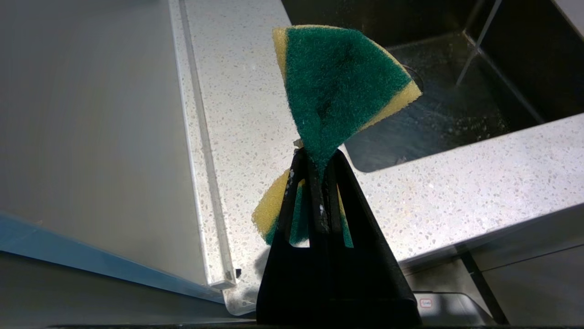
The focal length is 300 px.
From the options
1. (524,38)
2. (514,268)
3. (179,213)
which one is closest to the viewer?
(179,213)

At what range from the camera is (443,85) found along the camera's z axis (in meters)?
0.687

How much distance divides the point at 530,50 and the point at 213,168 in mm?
652

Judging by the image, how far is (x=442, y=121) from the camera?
64.6cm

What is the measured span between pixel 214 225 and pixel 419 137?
0.508 meters

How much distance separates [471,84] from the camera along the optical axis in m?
0.685

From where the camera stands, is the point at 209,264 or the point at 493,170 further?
the point at 493,170

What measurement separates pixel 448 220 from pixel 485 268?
2.658 ft

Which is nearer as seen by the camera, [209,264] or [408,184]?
[209,264]

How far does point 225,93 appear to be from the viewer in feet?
1.316

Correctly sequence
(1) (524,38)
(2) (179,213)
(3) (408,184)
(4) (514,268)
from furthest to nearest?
1. (4) (514,268)
2. (1) (524,38)
3. (3) (408,184)
4. (2) (179,213)

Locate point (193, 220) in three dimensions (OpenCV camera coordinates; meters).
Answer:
(-0.087, 0.046, 0.263)

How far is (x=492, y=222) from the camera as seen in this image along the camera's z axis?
305 millimetres

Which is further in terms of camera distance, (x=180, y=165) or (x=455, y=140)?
(x=455, y=140)

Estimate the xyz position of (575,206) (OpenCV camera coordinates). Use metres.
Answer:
(0.300, 0.041, 0.310)

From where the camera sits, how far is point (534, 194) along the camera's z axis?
31.9 centimetres

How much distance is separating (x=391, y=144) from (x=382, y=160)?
0.143 ft

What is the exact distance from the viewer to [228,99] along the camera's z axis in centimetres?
39.6

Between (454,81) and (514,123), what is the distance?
6.20 inches

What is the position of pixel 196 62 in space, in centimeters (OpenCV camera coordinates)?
(-13.7, -15.2, 42.4)

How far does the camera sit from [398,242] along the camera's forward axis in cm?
29.9

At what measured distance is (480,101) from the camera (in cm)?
66.3

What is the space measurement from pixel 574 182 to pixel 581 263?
1.646ft
